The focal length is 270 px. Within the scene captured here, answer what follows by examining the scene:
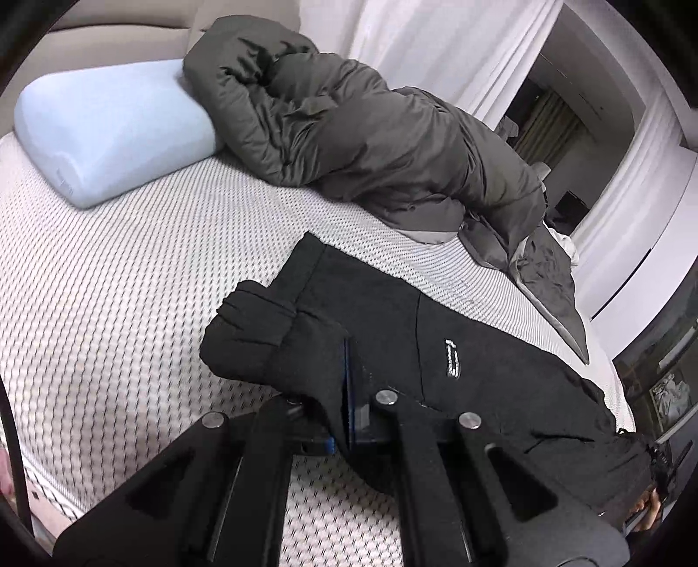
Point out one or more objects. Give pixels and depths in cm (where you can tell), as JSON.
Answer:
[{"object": "white textured mattress", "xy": [131, 284], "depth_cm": 20.4}, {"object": "black pants", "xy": [436, 340], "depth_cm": 34.0}, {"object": "small silver logo", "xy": [452, 358], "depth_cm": 32.6}, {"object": "rumpled dark grey duvet", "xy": [371, 144], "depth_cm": 46.4}, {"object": "pale blue pillow", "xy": [105, 131]}]

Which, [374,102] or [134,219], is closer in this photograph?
[134,219]

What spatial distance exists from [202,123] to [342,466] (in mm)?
548

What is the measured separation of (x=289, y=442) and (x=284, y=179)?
0.503 metres

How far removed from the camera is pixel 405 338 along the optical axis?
12.45 inches

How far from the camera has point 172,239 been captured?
0.273m

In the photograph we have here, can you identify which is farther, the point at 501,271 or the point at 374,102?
the point at 501,271

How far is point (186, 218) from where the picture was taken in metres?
0.309

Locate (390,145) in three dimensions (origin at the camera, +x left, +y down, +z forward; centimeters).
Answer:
(-9.6, -25.2, 47.0)

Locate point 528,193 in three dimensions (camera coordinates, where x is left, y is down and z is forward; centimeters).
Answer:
(-58.8, -25.7, 66.7)

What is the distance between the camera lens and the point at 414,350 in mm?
309

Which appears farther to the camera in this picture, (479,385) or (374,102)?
(374,102)

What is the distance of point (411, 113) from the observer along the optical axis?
1.613 feet

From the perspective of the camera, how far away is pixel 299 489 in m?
0.148

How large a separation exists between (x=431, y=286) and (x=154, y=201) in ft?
1.562

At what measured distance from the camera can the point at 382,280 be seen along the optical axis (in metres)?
0.385

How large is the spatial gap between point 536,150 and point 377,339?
4.709 metres

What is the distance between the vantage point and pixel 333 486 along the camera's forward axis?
158 millimetres
